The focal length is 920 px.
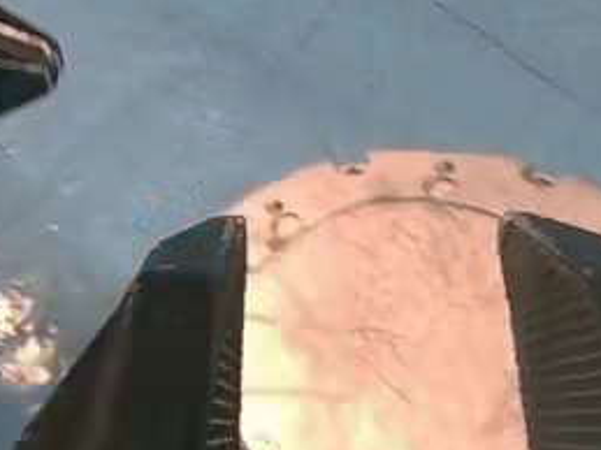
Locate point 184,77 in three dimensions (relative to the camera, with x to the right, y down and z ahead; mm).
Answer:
(-32, -40, 249)

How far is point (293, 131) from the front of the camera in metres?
0.231

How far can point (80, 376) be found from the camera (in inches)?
2.97

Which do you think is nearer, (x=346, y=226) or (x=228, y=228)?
(x=228, y=228)

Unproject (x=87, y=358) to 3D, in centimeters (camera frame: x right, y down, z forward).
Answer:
(-1.8, 1.1, 7.7)

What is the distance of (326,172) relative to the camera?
0.174m

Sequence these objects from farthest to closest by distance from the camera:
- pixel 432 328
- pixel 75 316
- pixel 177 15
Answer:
pixel 177 15
pixel 75 316
pixel 432 328

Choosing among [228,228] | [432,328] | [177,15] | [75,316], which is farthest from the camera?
[177,15]

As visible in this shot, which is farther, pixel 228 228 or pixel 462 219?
pixel 462 219

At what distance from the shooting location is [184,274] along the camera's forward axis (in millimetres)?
82

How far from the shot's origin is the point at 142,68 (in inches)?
10.02

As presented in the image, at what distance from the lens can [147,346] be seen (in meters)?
0.074

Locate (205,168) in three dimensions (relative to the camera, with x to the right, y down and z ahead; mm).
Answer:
(-24, -14, 228)

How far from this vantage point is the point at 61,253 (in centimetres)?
22.0

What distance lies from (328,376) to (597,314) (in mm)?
76

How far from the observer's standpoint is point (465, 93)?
0.227 metres

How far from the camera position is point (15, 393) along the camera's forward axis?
0.655ft

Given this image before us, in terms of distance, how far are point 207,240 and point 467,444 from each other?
6.4 cm

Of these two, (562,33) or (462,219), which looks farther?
(562,33)

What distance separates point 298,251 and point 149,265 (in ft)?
0.255

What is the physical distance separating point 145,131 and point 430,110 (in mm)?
74

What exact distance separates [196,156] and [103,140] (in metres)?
0.028

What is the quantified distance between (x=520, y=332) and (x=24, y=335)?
14.0 cm
